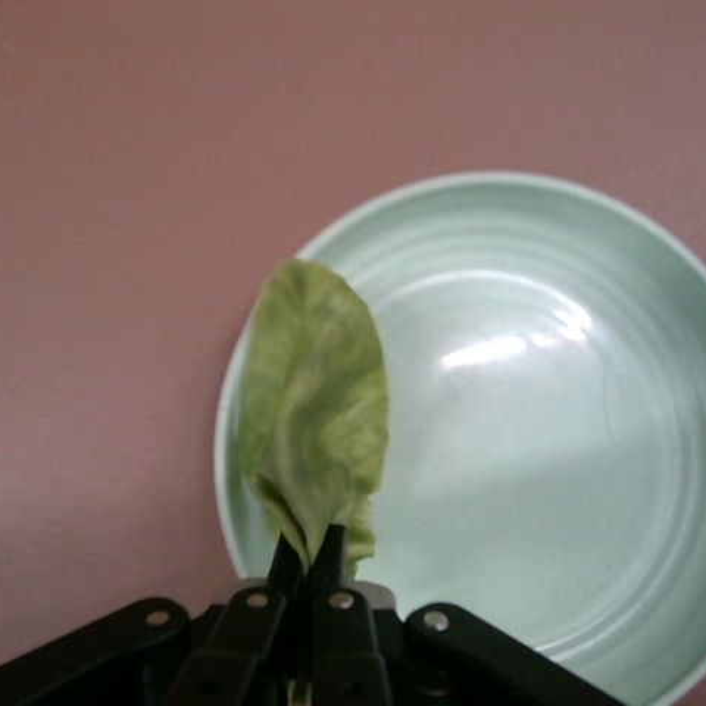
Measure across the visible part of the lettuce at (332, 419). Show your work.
Physical size ≈ 4.8 cm
Edge pixels: (239, 407), (388, 427)
Size in the image = √((388 - 239)² + (427 - 407)²) = 150 px
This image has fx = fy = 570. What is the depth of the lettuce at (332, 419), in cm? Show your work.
Distance = focal length × physical size / size in the image = 570 × 4.8 / 150 = 18.2 cm
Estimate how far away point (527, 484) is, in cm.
19.9
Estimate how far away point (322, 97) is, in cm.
21.9
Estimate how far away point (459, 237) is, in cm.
20.6
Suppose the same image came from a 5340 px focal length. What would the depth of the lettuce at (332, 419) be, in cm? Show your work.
Distance = focal length × physical size / size in the image = 5340 × 4.8 / 150 = 170.9 cm
